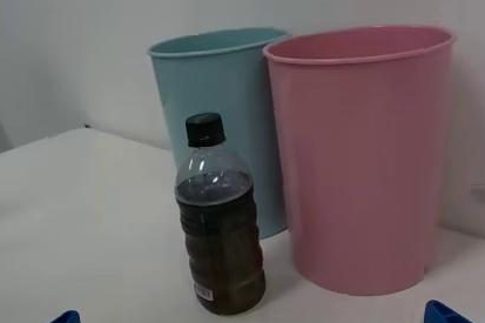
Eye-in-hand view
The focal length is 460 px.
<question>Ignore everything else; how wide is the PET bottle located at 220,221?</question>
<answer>About 0.068 metres, judging by the image.</answer>
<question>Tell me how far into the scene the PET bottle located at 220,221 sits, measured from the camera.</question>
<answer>I'd estimate 0.387 metres.</answer>
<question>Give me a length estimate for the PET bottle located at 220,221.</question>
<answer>0.185 metres, roughly.</answer>
